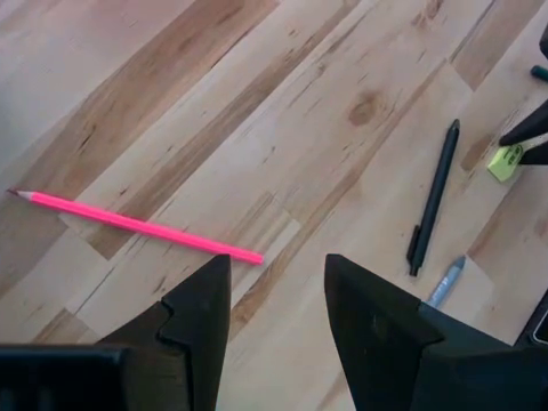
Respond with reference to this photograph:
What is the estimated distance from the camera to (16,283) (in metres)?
0.226

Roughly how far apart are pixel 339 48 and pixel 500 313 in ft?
0.916

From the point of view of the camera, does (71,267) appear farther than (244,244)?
No

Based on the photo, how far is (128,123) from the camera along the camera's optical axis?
0.835ft

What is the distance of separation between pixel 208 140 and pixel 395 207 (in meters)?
0.167

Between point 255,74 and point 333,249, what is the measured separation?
0.151 meters

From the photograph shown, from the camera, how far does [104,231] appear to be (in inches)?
9.65

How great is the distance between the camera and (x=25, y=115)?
0.765 feet

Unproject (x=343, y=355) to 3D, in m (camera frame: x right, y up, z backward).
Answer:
(0.017, -0.037, -0.092)

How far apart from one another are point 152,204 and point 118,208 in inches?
0.91

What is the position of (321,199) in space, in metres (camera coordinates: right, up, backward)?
(0.037, 0.005, -0.299)

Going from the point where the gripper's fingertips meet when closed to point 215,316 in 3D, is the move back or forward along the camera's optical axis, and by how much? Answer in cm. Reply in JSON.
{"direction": "back", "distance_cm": 3.2}

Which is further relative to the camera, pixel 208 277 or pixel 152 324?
pixel 208 277

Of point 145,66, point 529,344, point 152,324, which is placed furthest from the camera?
point 529,344

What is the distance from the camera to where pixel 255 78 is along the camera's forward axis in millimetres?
287

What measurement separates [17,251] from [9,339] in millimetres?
56

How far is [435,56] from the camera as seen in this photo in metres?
0.345

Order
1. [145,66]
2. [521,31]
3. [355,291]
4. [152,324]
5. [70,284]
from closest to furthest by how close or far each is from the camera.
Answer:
[152,324], [355,291], [70,284], [145,66], [521,31]

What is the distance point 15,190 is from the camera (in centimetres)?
22.9

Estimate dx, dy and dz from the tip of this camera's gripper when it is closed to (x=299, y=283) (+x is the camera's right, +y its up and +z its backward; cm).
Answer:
(1.7, -4.1, -17.9)

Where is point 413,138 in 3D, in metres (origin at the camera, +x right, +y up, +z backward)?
(0.122, 0.058, -0.331)

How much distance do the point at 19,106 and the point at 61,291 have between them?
12.5 cm

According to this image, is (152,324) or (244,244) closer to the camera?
(152,324)

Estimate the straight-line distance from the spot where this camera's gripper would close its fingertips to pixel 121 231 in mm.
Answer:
176

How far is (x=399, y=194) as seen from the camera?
0.323 meters

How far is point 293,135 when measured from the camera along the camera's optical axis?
0.967 ft

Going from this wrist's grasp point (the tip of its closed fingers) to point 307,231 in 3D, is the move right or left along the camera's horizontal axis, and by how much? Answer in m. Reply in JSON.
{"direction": "right", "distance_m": 0.023}
